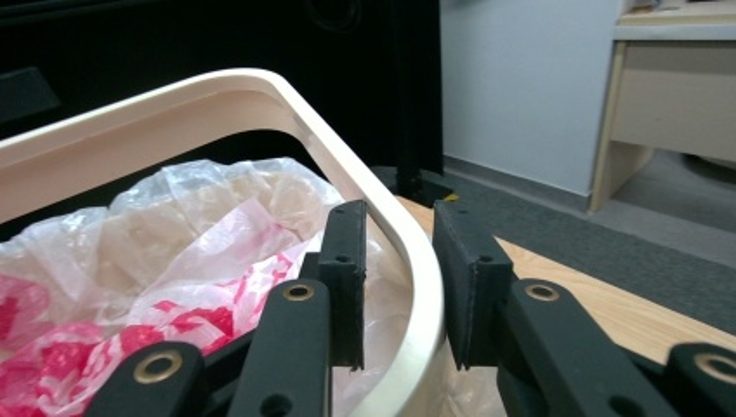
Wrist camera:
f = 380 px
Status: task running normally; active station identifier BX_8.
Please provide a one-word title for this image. Grasping
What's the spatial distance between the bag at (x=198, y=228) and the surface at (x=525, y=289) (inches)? 6.6
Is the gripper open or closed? Open, around the rim
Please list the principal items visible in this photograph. Bin, plastic bags, gripper, desk, floor
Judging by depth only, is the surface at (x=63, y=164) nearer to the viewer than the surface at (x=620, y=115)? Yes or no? Yes
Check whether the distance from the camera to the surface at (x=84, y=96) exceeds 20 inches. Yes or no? Yes
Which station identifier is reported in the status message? The reported station identifier is BX_8.
